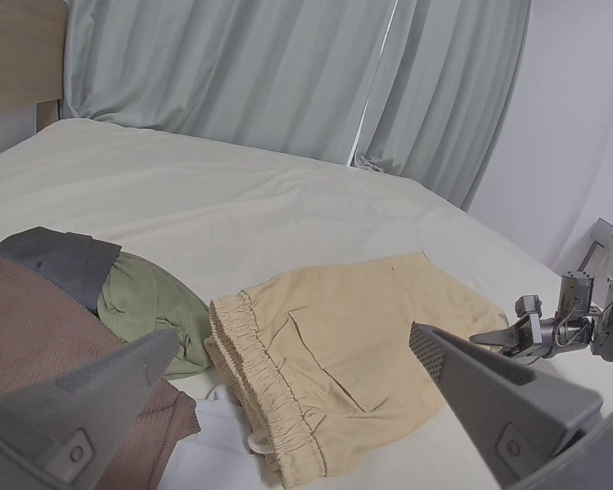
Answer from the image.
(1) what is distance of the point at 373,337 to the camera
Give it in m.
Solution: Estimated at 0.275 m.
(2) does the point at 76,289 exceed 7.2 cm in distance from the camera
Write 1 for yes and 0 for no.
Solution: 1
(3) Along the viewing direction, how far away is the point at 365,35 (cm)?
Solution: Looks like 94.0 cm.
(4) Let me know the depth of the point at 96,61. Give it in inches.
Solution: About 23.3 in from the camera.
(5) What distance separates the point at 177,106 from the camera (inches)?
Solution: It's roughly 32.7 in from the lens.
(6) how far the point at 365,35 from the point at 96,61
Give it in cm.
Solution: 121.8 cm or so.
